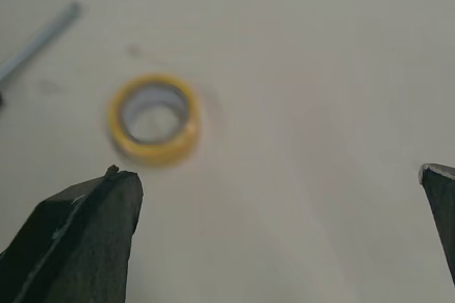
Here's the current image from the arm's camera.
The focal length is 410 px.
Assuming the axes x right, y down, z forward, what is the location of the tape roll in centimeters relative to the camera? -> (-4.9, -2.2, 20.5)
